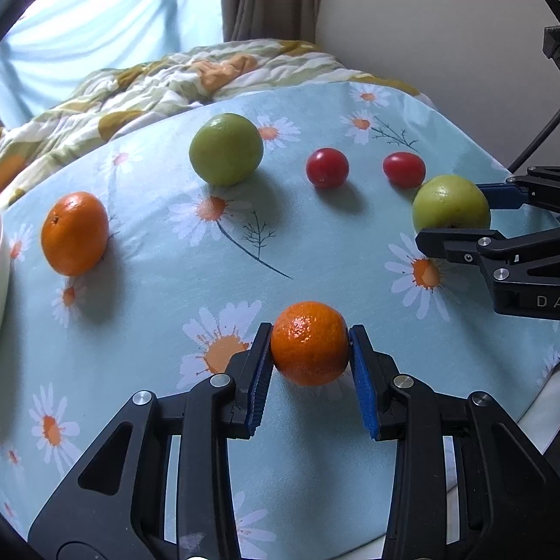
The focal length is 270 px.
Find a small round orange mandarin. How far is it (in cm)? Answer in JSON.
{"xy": [309, 342], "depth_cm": 9.8}
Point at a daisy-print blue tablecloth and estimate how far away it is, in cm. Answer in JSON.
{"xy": [245, 266], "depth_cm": 15.7}
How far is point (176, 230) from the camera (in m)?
0.164
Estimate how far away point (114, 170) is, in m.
0.187
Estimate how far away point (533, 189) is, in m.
0.128
